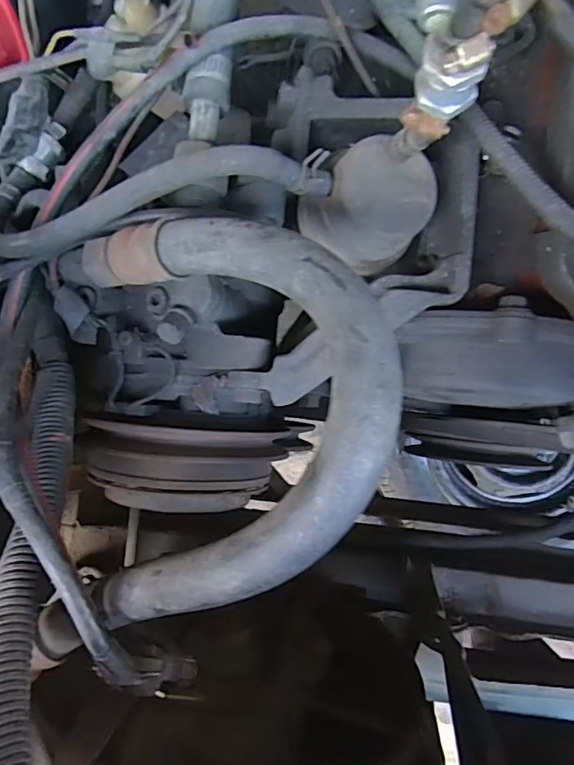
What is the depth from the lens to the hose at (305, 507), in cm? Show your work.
Opposite edges: (163, 224), (44, 667)
Real size across the line of sight ≈ 18.8 cm
Size in the image = √((163 − 44)² + (667 − 224)²) = 459 px
Focal length ≈ 520 px
Distance = focal length × real size / size in the image = 520 × 18.8 / 459 = 21.3 cm
